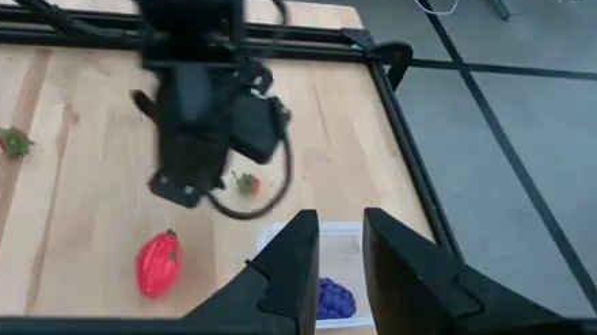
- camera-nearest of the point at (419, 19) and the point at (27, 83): The point at (27, 83).
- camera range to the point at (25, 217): 51 centimeters.
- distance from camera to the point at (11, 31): 66 centimeters.
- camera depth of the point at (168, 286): 48 centimeters.
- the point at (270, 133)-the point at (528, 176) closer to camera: The point at (270, 133).
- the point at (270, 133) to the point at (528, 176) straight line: 194 centimeters.
